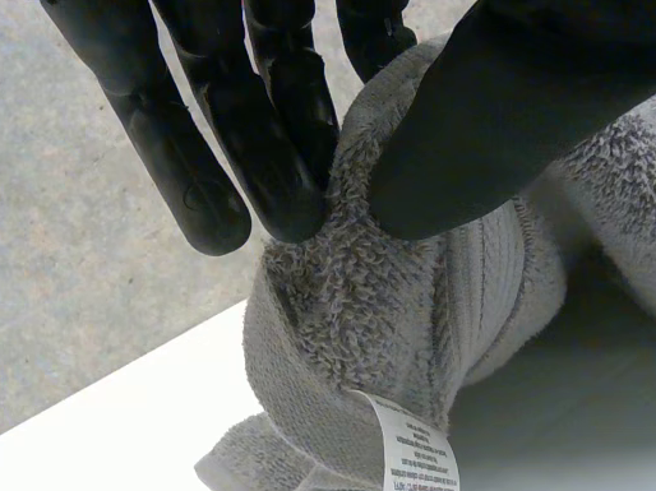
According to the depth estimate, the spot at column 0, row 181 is 62 centimeters from the camera.
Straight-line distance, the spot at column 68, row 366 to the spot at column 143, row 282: 14 centimeters.
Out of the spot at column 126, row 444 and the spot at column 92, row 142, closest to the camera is the spot at column 126, row 444.
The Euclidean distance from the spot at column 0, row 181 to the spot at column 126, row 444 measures 37 centimeters.
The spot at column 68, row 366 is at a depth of 67 centimeters.
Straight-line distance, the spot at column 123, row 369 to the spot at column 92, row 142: 30 centimeters.
